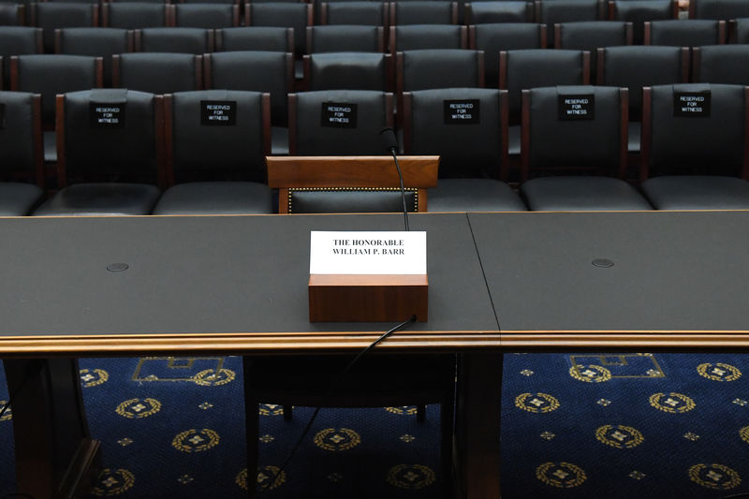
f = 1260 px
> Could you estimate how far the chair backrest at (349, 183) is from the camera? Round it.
13 ft
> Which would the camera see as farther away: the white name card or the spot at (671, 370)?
the spot at (671, 370)
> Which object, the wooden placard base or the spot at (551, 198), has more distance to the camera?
the spot at (551, 198)
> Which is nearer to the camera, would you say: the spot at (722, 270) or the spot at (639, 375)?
the spot at (722, 270)
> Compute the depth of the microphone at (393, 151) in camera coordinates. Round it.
11 ft
